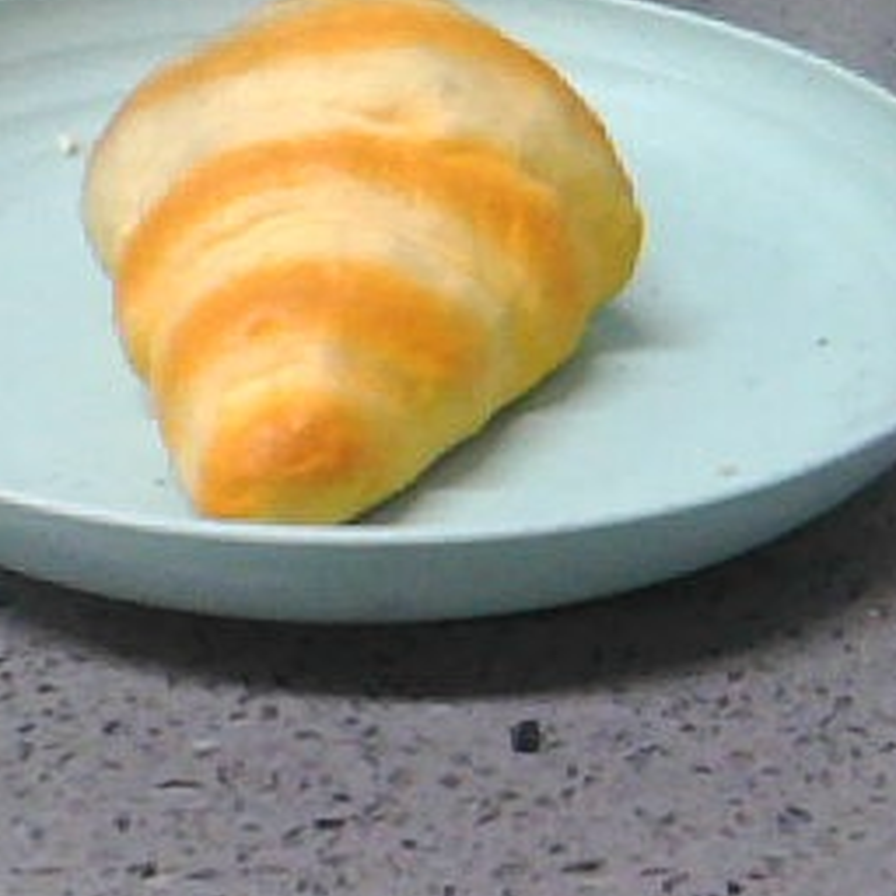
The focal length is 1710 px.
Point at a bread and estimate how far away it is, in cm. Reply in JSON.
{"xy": [351, 236], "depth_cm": 22.6}
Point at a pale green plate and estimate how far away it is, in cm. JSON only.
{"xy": [803, 288], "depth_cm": 28.6}
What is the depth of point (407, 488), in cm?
23.9
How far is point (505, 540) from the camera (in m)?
0.188
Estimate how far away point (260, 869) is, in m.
0.184
